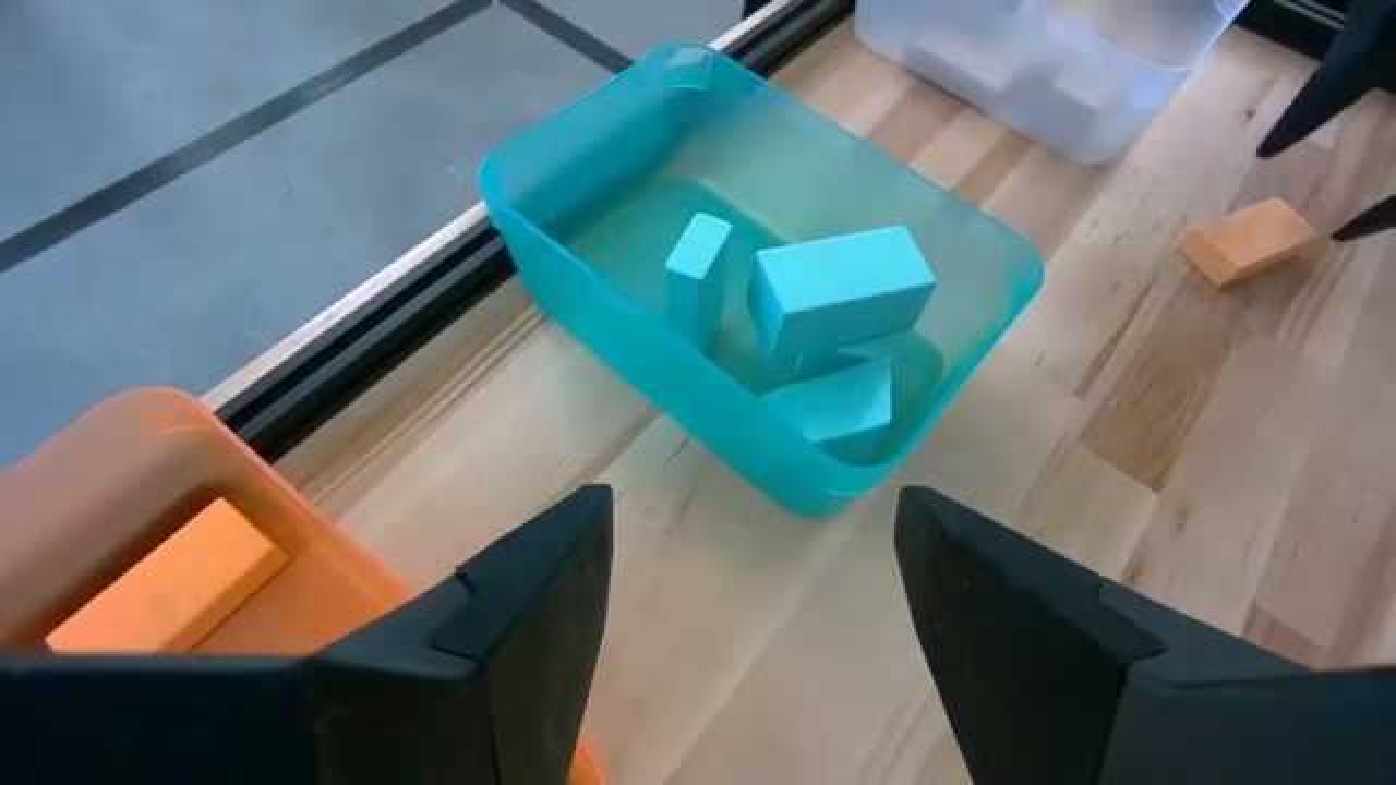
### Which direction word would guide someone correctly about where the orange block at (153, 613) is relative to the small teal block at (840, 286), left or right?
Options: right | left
left

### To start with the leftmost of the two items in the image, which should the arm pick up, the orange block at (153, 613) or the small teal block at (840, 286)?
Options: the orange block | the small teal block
the orange block

